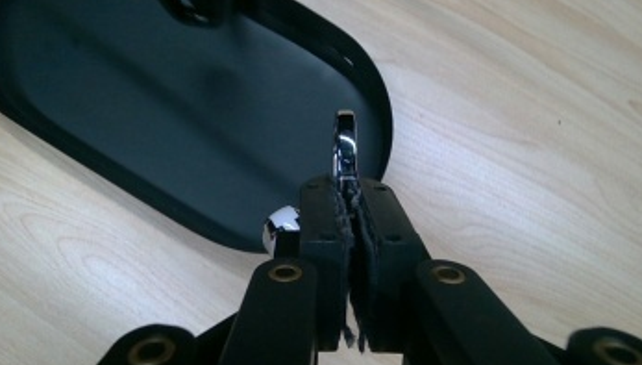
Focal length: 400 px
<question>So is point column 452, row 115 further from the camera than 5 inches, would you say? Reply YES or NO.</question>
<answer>YES</answer>
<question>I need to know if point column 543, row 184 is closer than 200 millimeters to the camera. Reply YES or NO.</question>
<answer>NO</answer>
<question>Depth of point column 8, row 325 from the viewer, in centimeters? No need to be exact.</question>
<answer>It's about 25 centimeters away.</answer>
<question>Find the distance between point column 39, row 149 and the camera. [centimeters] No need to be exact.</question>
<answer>Maybe 27 centimeters.</answer>
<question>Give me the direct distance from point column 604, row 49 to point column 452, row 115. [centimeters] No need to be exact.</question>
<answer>Just about 12 centimeters.</answer>
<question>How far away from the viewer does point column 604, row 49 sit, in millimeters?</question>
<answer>I'd estimate 290 millimeters.</answer>
